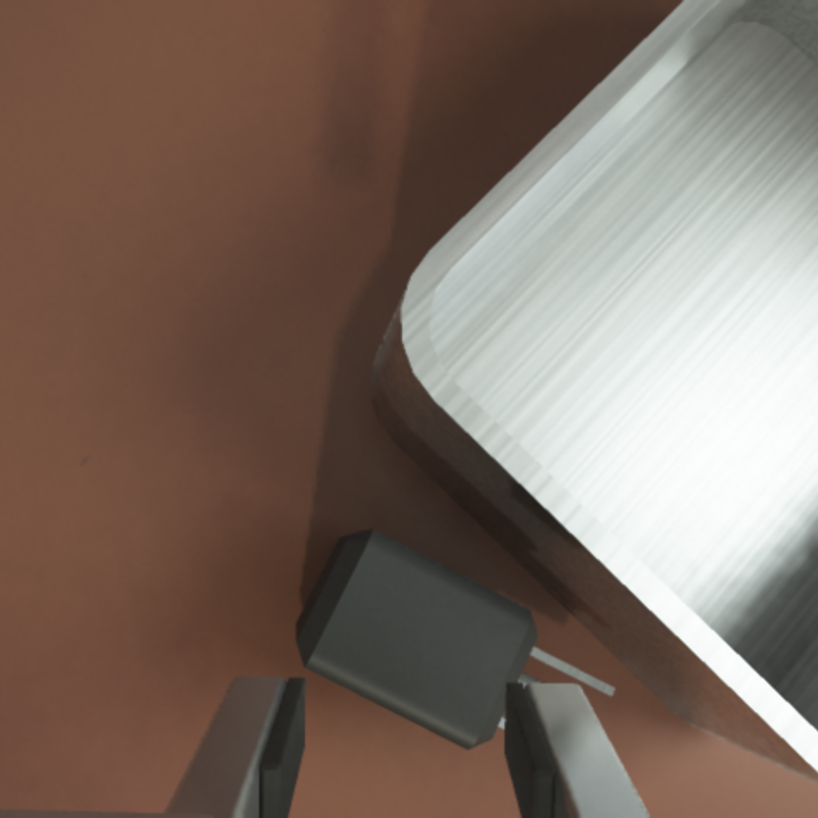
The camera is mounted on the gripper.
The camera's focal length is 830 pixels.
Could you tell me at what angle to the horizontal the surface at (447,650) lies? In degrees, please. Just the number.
0

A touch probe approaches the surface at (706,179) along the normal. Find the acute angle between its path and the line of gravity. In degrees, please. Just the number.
0

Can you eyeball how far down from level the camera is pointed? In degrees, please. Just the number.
78

